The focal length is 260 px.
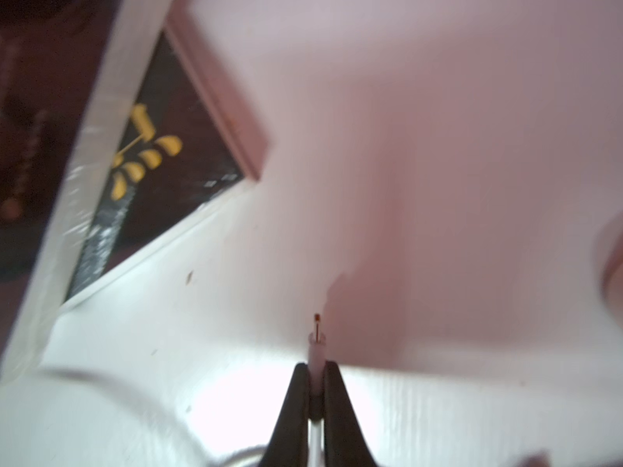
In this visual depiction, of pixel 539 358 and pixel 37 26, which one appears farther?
pixel 539 358

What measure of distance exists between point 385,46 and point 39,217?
5.12 inches

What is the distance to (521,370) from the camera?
0.319 ft

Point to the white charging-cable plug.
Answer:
(317, 346)

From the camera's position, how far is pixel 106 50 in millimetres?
79

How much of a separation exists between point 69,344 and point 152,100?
112 mm

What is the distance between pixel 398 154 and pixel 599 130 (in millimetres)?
65

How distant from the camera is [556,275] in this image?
92mm

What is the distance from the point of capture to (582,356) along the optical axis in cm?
9.4

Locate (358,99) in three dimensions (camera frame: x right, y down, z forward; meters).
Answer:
(0.017, -0.046, 0.095)

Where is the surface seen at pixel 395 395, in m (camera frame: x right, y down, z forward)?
(0.033, 0.060, 0.105)

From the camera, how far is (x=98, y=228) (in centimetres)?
9.9

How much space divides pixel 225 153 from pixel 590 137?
0.406ft

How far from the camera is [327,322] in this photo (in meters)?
0.106

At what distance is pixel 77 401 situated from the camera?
12.5 cm

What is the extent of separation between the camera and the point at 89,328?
12.0 cm

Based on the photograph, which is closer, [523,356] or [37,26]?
[37,26]
